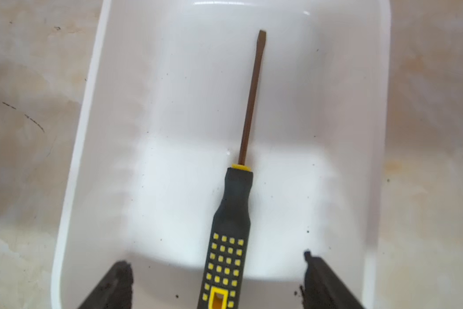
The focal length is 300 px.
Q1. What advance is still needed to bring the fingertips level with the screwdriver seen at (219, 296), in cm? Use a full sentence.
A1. Only counting the approach direction, the screwdriver seen at (219, 296) is forward of the fingertip plane by 5.2 centimeters.

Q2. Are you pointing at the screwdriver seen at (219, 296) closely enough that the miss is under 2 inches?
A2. no

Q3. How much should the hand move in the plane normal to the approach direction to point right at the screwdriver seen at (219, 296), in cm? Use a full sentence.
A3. The alignment correction needed for the screwdriver seen at (219, 296) in the gripper frame is 0.4 centimeters right and 8.4 centimeters down.

